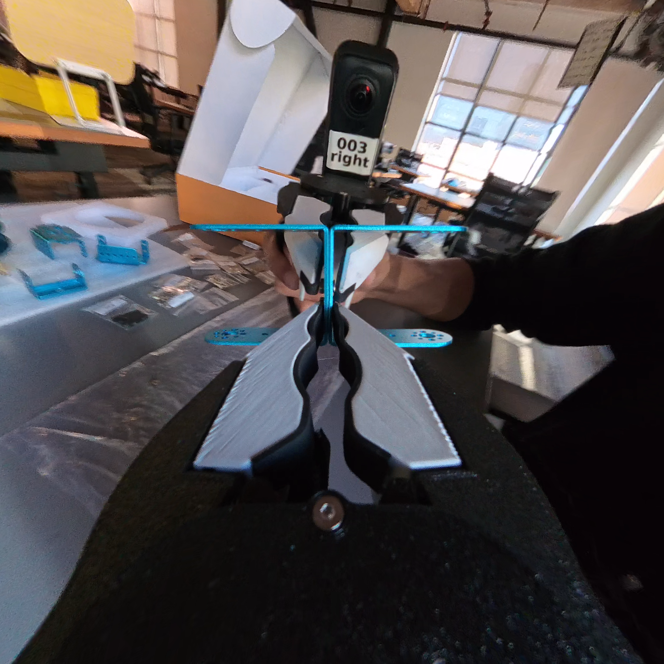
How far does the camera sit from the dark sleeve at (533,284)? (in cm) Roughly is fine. It's roughly 34 cm from the lens.
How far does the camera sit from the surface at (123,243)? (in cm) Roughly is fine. It's roughly 41 cm from the lens.
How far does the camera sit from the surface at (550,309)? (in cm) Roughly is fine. It's roughly 34 cm from the lens.
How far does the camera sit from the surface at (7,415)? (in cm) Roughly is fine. It's roughly 20 cm from the lens.
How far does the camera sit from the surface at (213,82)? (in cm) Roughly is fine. It's roughly 42 cm from the lens.
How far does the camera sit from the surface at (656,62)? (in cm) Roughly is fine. It's roughly 379 cm from the lens.
